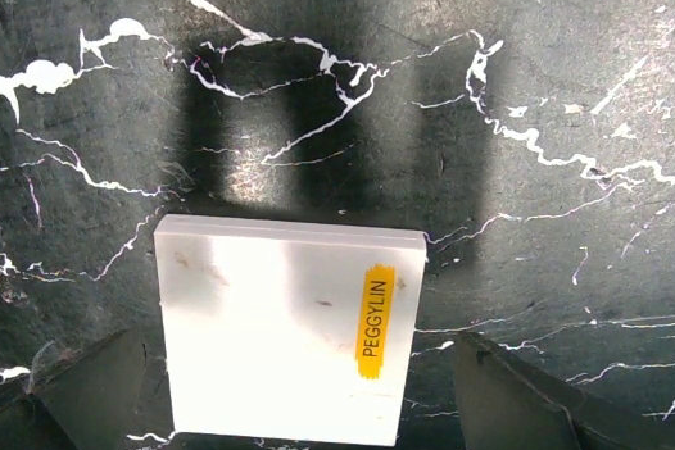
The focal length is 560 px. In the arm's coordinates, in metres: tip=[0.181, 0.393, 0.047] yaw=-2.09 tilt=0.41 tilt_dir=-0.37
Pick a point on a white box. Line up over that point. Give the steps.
White box: at (289, 296)
Spot straight below the gripper: (299, 312)
Error right in the image ≈ -0.002 m
Error up in the image ≈ 0.004 m
Image right, in the arm's axes = (cos(yaw), sin(yaw)) = (cos(-2.09), sin(-2.09)) = (-0.496, -0.868)
Image up, in the arm's axes = (-sin(yaw), cos(yaw)) = (0.868, -0.496)
Move = error right * image right + error up * image up = -0.002 * (-0.496, -0.868) + 0.004 * (0.868, -0.496) = (0.004, 0.000) m
Goal = tip + move = (0.181, 0.393) + (0.004, 0.000) = (0.185, 0.393) m
Distance to move = sqrt(0.004^2 + 0.000^2) = 0.004 m
Lined up before the move (within 0.02 m)? 0.004 < 0.02, so yes
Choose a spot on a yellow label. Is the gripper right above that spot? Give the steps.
Yellow label: at (376, 298)
Spot straight below the gripper: (299, 312)
Error right in the image ≈ 0.023 m
Error up in the image ≈ 0.005 m
Image right, in the arm's axes = (cos(yaw), sin(yaw)) = (cos(-2.09), sin(-2.09)) = (-0.496, -0.868)
Image up, in the arm's axes = (-sin(yaw), cos(yaw)) = (0.868, -0.496)
Move = error right * image right + error up * image up = 0.023 * (-0.496, -0.868) + 0.005 * (0.868, -0.496) = (-0.007, -0.022) m
Goal = tip + move = (0.181, 0.393) + (-0.007, -0.022) = (0.174, 0.371) m
Distance to move = sqrt((-0.007)^2 + (-0.022)^2) = 0.023 m
Lined up (within 0.02 m)? 0.023 >= 0.02, so no
